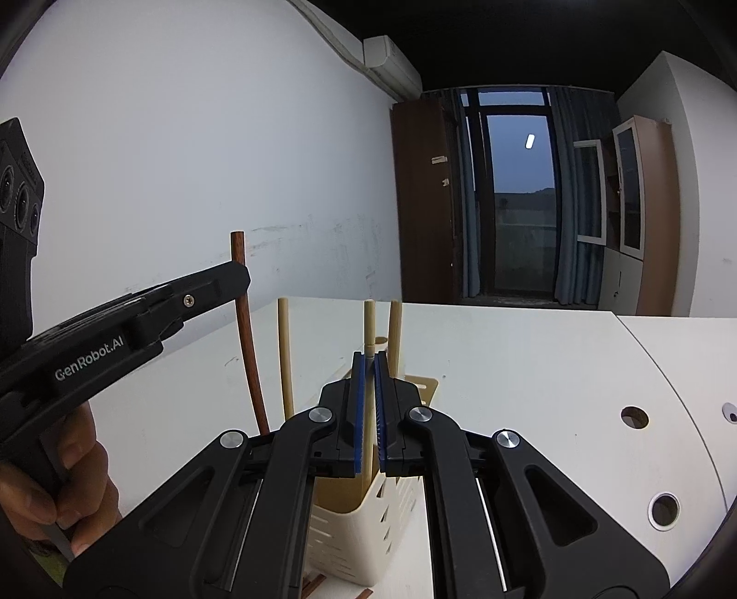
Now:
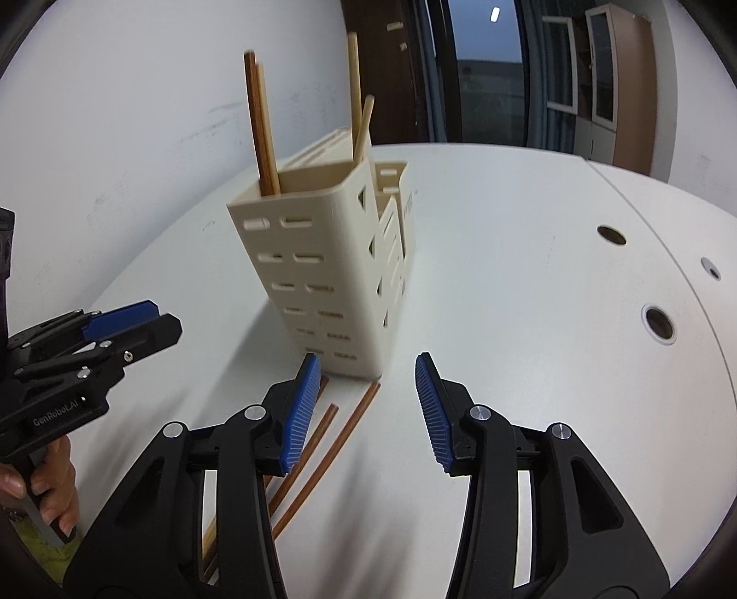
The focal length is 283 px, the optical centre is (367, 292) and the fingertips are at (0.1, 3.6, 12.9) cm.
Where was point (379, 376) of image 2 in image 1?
[373, 585]
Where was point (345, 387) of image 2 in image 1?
[342, 586]
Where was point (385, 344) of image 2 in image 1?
[382, 566]
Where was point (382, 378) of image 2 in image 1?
[377, 583]
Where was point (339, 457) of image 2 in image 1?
out of view
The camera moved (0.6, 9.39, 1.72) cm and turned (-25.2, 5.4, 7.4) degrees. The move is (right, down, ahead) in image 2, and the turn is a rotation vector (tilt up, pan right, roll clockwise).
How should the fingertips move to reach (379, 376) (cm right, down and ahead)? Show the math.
In image 1: (373, 585)
Lens distortion: too large to triangulate
Estimated depth ≈ 21.4 cm
Right of the camera ≈ 0.9 cm
Down from the camera ≈ 6.6 cm
Offset = (right, down, depth) - fingertips = (0.9, 6.6, 21.4) - (0.1, 3.6, 12.9) = (0.8, 3.0, 8.5) cm
Between the fingers? no
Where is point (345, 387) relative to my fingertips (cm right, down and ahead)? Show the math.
In image 1: (342, 586)
Lens distortion: too large to triangulate
Estimated depth ≈ 21.5 cm
Right of the camera ≈ -1.7 cm
Down from the camera ≈ 7.5 cm
Offset = (right, down, depth) - fingertips = (-1.7, 7.5, 21.5) - (0.1, 3.6, 12.9) = (-1.8, 3.9, 8.6) cm
Between the fingers? no
